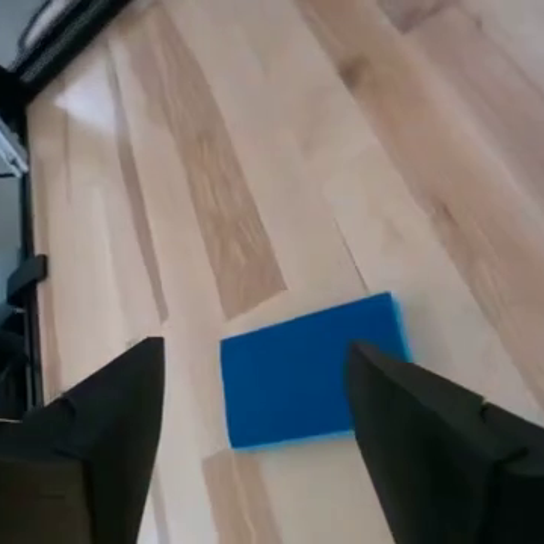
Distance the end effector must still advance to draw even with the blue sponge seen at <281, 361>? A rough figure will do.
14 centimetres.
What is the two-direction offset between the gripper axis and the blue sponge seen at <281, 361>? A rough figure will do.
Go 3 centimetres right and 9 centimetres down.
